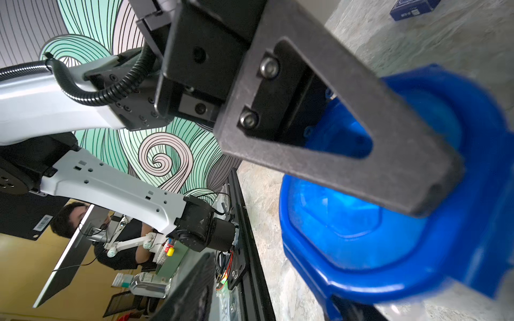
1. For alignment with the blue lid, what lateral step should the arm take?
right: 3.0 cm
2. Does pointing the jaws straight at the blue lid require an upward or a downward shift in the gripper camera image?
up
